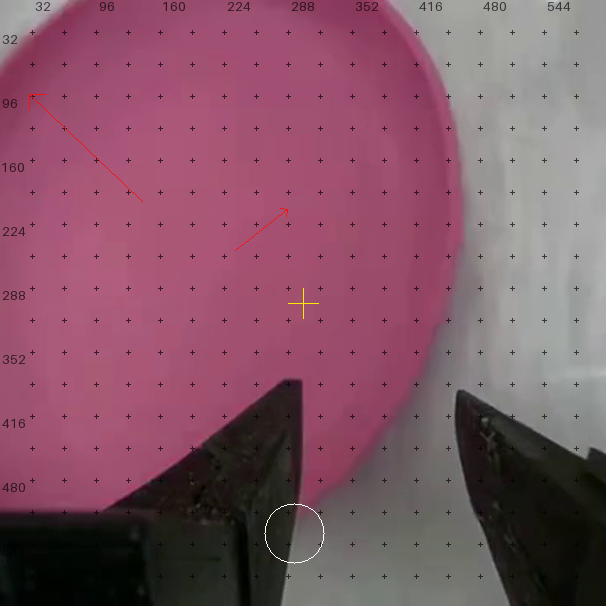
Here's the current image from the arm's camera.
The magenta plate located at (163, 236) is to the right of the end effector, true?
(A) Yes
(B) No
B
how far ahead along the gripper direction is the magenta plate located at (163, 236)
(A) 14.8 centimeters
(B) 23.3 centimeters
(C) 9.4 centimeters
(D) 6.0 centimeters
C
